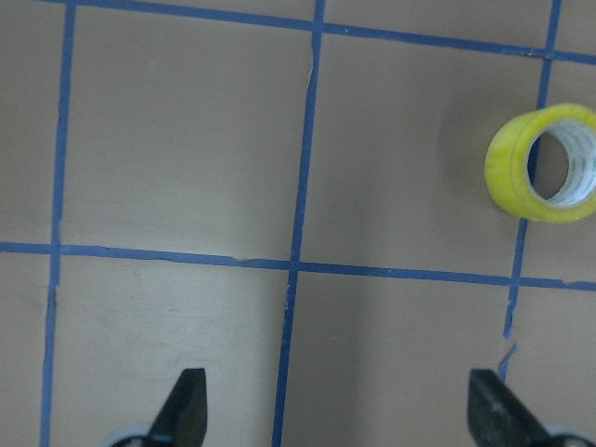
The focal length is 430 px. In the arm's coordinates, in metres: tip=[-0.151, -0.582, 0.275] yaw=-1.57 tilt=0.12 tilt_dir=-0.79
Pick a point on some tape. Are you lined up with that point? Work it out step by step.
Tape: at (570, 123)
Where the gripper would land: (291, 272)
Error right in the image ≈ 0.270 m
Error up in the image ≈ 0.142 m
Image right, in the arm's axes = (cos(yaw), sin(yaw)) = (cos(-1.57), sin(-1.57)) = (0.001, -1.000)
Image up, in the arm's axes = (-sin(yaw), cos(yaw)) = (1.000, 0.001)
Move = error right × image right + error up × image up = 0.270 × (0.001, -1.000) + 0.142 × (1.000, 0.001) = (0.142, -0.270) m
Goal = tip + move = (-0.151, -0.582) + (0.142, -0.270) = (-0.009, -0.852) m
Length of the move = √(0.142² + (-0.270)²) = 0.305 m
Lined up (within 0.02 m)? 0.305 ≥ 0.02, so no
